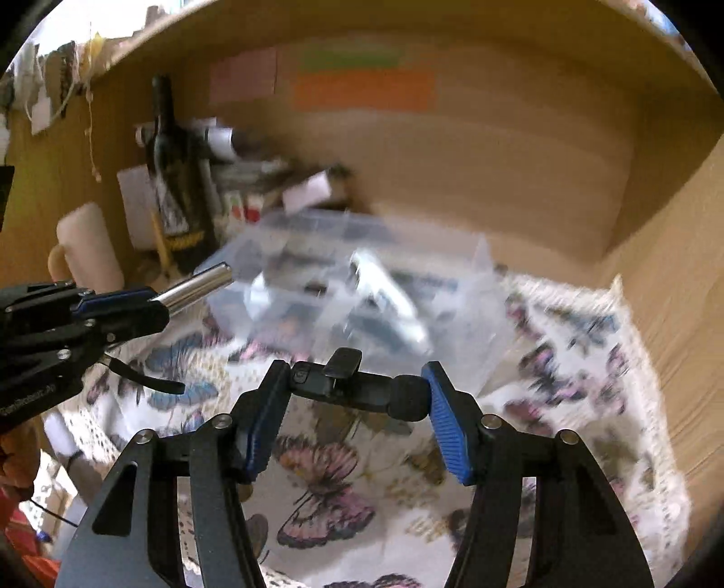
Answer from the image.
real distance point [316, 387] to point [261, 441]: 3.7 centimetres
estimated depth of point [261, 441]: 7.2 centimetres
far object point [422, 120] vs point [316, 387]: point [422, 120]
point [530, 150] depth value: 27.9 centimetres
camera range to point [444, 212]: 37.9 centimetres
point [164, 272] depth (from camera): 36.6 centimetres
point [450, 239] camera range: 29.6 centimetres
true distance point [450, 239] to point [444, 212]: 10.5 centimetres
